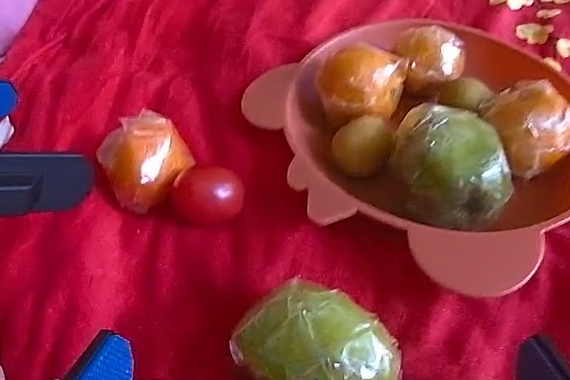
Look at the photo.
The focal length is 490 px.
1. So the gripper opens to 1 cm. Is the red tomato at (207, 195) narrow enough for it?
No.
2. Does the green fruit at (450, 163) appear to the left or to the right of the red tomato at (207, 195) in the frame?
Right.
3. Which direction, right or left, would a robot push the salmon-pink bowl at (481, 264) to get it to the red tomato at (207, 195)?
Left.
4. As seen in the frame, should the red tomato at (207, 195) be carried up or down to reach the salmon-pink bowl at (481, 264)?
Down.
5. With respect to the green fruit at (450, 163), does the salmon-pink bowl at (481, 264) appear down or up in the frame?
Down.
